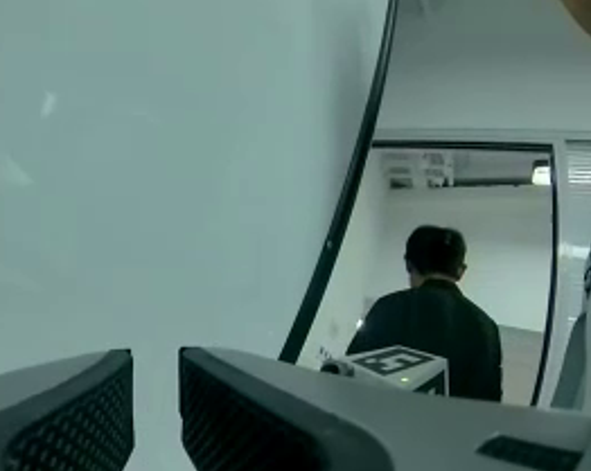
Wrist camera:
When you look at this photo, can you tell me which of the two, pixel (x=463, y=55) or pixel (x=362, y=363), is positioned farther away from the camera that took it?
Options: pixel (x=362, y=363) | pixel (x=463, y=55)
pixel (x=463, y=55)
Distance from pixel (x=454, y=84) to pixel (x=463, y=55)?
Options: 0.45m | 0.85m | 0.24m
0.24m
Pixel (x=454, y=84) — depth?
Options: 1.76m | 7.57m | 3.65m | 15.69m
1.76m
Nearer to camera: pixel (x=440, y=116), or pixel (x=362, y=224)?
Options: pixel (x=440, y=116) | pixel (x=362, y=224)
pixel (x=440, y=116)
